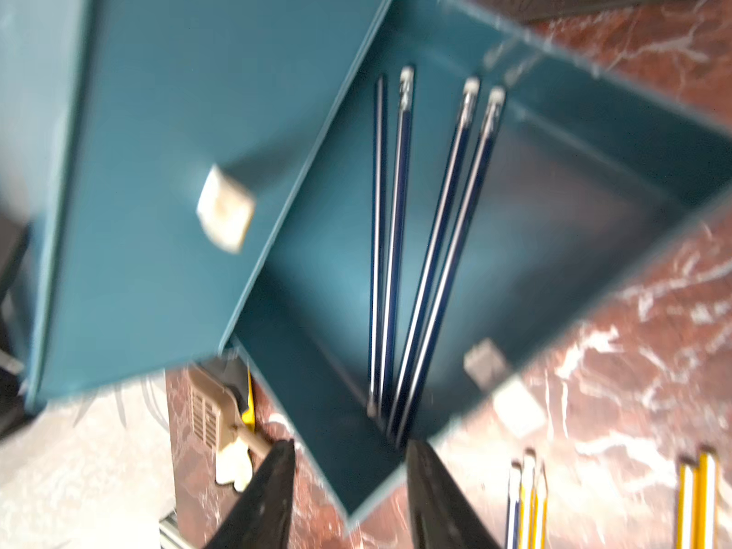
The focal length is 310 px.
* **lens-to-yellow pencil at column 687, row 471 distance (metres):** 0.173
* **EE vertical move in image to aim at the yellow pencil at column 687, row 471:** down
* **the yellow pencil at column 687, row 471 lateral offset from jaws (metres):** 0.189 right
